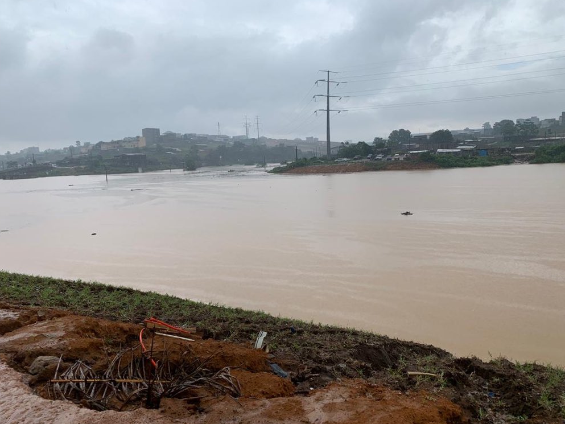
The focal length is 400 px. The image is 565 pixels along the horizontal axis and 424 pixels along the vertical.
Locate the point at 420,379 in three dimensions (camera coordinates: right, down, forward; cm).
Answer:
(104, 126, 304)

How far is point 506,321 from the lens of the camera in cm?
480

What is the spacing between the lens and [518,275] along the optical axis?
250 inches

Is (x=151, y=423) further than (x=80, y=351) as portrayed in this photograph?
No

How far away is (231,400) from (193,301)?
2.84 metres

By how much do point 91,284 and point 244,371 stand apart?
390 cm

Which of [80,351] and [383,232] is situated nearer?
[80,351]

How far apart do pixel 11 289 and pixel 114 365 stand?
349 centimetres

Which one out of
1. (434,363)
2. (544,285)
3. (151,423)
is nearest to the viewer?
(151,423)

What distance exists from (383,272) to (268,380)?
421cm

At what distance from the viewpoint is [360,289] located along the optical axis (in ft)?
20.1

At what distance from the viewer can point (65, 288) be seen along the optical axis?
5774mm

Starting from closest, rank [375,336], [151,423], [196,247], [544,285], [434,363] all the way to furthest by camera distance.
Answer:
1. [151,423]
2. [434,363]
3. [375,336]
4. [544,285]
5. [196,247]

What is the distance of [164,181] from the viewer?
36.9m

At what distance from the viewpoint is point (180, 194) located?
904 inches

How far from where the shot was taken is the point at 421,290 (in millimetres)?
5954

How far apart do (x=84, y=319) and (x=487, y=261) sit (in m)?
6.42

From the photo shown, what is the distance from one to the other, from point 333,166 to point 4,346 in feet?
129

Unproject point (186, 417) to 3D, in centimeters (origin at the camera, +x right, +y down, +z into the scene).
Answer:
(-62, 132, 259)

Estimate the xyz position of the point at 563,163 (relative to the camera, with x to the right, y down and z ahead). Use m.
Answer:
(22.77, -3.92, 32.54)

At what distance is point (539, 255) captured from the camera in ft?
24.3

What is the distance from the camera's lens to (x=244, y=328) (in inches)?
163

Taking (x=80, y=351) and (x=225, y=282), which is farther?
(x=225, y=282)
